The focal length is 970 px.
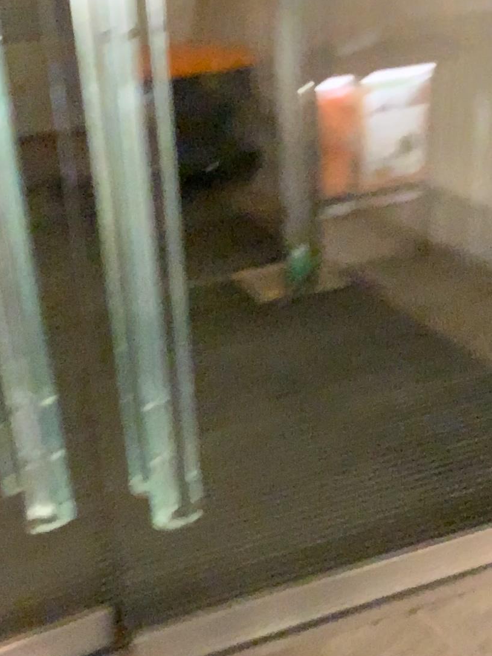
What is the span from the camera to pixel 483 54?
3.77 m

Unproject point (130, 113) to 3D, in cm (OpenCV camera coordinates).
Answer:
(-19, -35, 161)

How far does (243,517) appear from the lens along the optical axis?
2643 mm

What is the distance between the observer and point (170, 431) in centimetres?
193

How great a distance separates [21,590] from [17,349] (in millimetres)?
832

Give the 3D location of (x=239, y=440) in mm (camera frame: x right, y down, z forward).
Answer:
(-22, 353, 3031)

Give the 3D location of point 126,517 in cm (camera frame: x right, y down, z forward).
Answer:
(-33, 52, 262)

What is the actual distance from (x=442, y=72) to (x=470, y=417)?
5.24ft

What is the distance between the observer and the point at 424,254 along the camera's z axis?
4.50 metres

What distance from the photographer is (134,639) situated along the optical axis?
2100mm

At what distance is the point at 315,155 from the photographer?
4994 mm

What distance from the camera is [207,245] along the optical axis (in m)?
4.75

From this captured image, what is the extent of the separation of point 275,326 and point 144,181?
2248 millimetres

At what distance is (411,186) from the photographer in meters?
4.47

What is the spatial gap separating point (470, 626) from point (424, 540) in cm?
36

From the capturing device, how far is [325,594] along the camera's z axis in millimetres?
2203
